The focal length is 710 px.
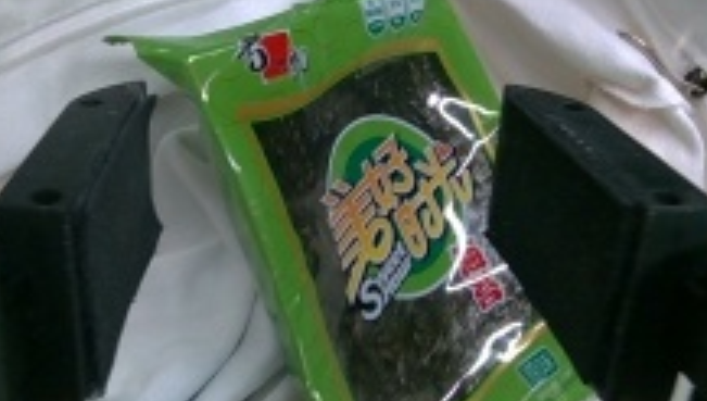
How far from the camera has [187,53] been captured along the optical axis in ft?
0.53

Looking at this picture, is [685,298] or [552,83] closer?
[685,298]

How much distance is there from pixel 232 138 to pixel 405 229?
0.06 metres

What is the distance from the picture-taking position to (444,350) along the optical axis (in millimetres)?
194

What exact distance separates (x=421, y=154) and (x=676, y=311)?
0.12 metres

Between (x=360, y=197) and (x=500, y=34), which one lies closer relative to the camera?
(x=360, y=197)

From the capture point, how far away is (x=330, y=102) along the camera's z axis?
0.19m

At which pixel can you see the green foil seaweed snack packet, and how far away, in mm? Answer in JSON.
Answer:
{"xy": [386, 239], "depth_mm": 191}

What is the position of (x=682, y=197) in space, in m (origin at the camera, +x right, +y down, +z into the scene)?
(0.037, -0.001, 0.084)

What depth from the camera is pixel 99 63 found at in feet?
0.59

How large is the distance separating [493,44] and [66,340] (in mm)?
219

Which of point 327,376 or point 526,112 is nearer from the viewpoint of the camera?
point 526,112

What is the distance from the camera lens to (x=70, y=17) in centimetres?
17.0

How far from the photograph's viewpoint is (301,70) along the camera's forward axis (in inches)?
7.06

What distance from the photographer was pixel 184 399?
18.1cm

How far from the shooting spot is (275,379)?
194 millimetres

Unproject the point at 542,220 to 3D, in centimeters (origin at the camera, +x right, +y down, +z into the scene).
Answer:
(2.6, 0.2, 10.1)
